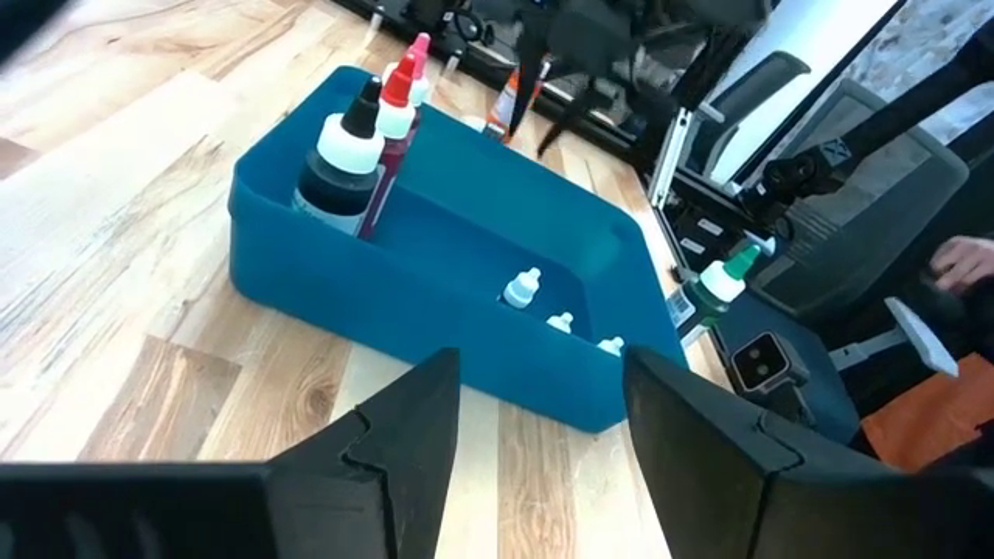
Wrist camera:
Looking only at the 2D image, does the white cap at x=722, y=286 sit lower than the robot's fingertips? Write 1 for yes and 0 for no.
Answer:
0
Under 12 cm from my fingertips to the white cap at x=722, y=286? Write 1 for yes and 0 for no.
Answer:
0
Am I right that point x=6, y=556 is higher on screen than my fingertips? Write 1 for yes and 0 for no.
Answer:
0
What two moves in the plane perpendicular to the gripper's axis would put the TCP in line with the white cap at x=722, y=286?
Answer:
right 14.2 cm; down 6.4 cm
